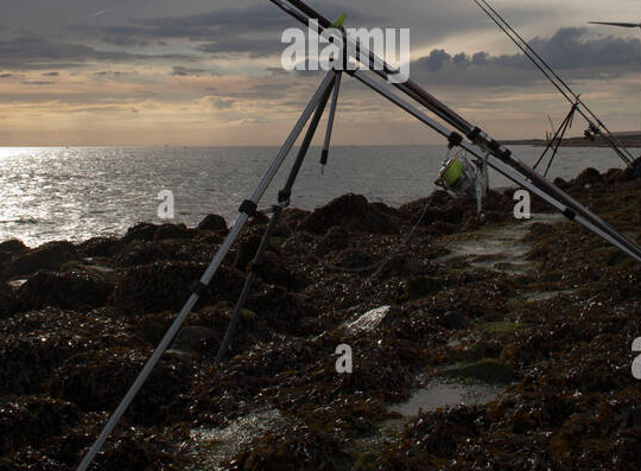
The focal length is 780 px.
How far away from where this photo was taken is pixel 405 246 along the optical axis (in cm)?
1535

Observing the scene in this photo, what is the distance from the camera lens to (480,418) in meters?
6.16

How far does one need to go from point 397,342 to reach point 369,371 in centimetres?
90

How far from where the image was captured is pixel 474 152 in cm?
738

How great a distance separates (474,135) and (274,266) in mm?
7035

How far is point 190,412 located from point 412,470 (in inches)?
109

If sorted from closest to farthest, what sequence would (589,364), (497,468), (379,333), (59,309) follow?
(497,468)
(589,364)
(379,333)
(59,309)

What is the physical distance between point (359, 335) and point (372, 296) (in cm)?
267

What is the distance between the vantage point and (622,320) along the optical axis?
25.7 feet

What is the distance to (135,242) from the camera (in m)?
18.8

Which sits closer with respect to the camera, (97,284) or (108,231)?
(97,284)

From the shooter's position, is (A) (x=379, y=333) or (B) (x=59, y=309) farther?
(B) (x=59, y=309)

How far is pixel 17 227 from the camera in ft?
142

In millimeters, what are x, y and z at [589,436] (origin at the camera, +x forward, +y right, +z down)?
(5489, 1813, 1319)

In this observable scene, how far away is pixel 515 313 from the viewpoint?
977 centimetres

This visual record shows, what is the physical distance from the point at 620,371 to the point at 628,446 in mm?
1495

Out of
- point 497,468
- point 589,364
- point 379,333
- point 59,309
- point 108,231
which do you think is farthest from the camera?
point 108,231

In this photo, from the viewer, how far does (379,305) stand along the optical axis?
11.0 metres

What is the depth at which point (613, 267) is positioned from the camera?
34.7ft

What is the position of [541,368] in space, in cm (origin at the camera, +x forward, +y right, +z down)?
(716, 197, 115)

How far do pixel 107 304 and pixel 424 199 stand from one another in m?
18.1

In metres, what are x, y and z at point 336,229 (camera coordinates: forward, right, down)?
(18.66, 0.39, -0.19)
